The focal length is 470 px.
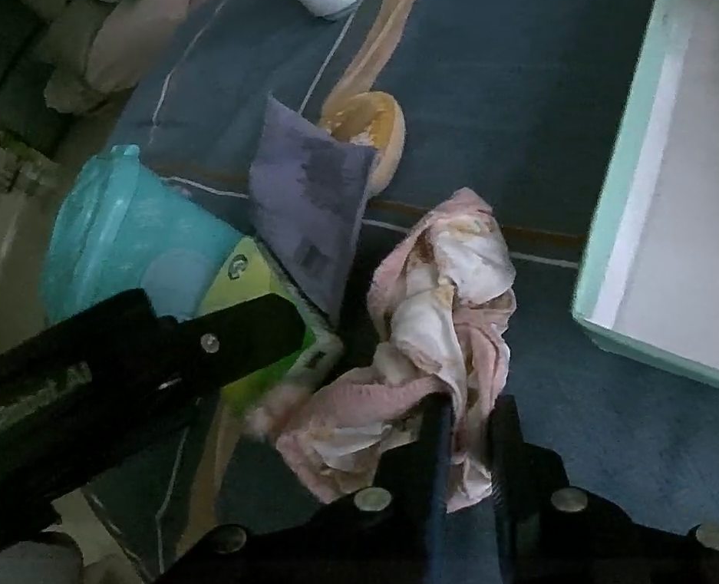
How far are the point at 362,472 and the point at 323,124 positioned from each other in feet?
0.509

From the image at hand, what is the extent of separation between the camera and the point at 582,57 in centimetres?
14.4

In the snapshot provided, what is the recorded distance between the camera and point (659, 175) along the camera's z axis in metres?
0.114

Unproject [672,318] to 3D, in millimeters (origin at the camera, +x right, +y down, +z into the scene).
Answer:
(81, 7, 103)

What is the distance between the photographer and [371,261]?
0.555 feet

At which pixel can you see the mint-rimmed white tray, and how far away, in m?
(631, 173), 0.100 m

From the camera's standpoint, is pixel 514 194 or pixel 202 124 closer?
pixel 514 194

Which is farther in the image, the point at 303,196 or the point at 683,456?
the point at 303,196

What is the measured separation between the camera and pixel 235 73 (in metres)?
0.301

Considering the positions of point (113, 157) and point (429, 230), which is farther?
point (113, 157)

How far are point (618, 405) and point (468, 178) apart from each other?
0.298ft

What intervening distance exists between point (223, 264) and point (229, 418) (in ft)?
0.208

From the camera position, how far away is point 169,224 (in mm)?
181

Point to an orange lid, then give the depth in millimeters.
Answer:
(371, 127), 172 millimeters

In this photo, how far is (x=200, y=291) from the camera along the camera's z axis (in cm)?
20.0

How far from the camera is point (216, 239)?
20.1cm

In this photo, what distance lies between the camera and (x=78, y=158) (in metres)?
2.552

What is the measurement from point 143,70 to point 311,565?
1.238 meters

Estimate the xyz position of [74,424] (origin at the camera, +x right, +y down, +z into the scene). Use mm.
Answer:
(-59, 26, 80)
